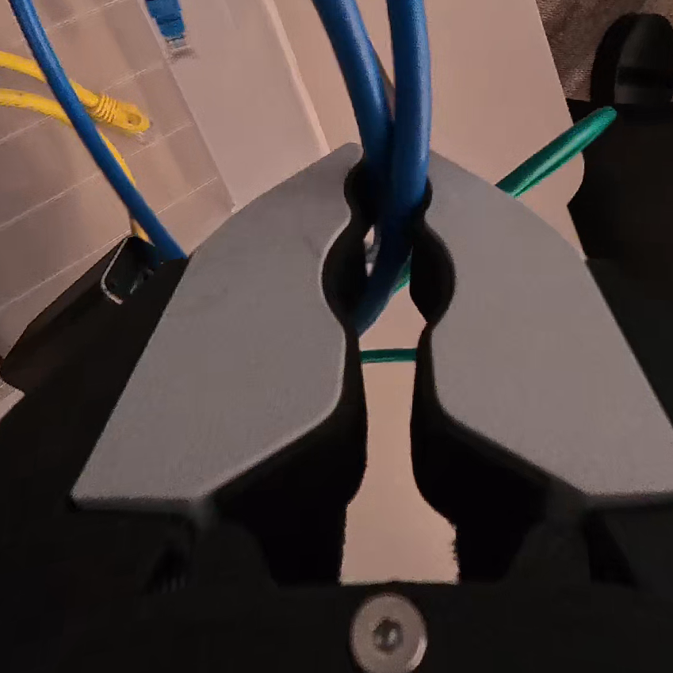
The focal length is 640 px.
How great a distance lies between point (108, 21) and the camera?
0.287m

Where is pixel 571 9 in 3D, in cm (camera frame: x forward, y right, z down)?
(150.1, 63.2, -88.1)

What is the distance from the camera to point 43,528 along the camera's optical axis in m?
0.070

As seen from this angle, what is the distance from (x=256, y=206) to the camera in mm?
108

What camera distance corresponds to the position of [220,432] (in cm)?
7.7

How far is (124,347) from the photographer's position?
87 millimetres

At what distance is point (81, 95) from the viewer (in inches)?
11.00

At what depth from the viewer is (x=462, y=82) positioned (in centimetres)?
43.4

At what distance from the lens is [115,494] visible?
72mm

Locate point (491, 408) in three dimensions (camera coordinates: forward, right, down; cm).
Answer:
(7.5, 1.8, 0.7)

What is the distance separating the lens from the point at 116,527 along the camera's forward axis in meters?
0.070

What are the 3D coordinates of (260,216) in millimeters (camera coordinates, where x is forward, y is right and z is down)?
(105, -12, -21)
